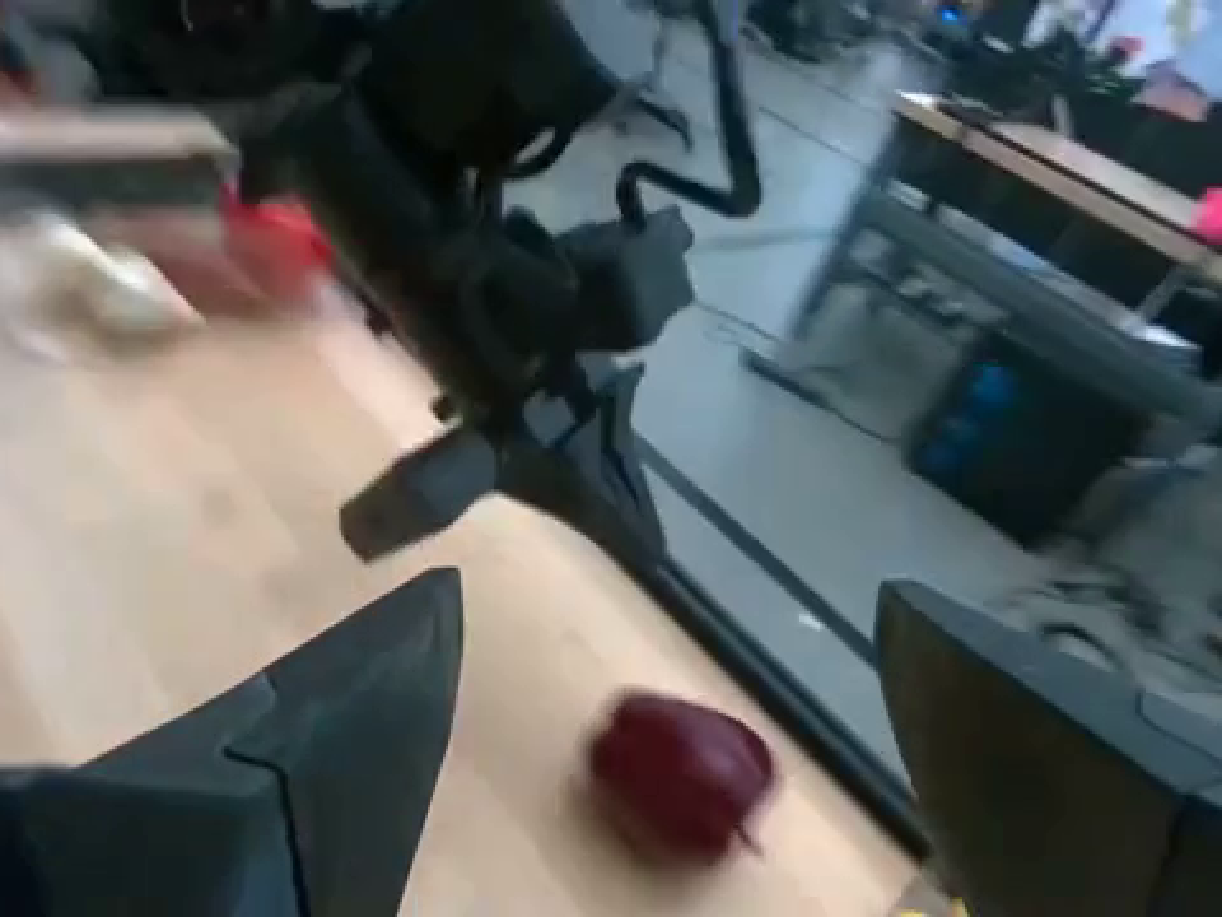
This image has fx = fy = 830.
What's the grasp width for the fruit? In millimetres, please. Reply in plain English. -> The width of the fruit is 76mm.
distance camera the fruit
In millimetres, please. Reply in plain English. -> From the viewpoint of this photo, the fruit is 355mm away.
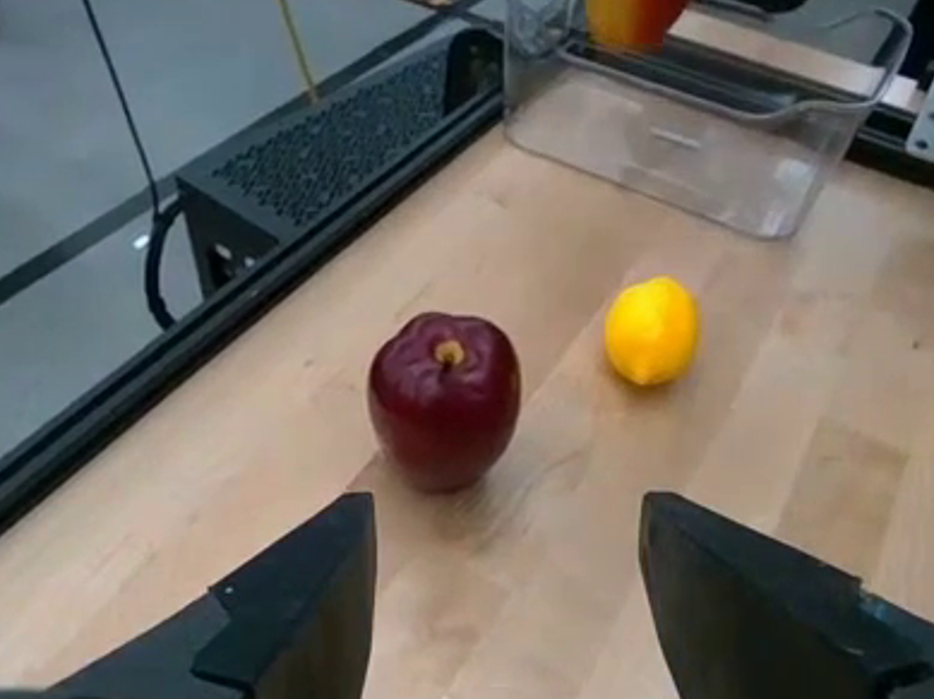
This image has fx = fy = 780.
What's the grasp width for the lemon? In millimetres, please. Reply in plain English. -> The width of the lemon is 51mm.
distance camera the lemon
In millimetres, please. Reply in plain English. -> From the viewpoint of this photo, the lemon is 414mm away.
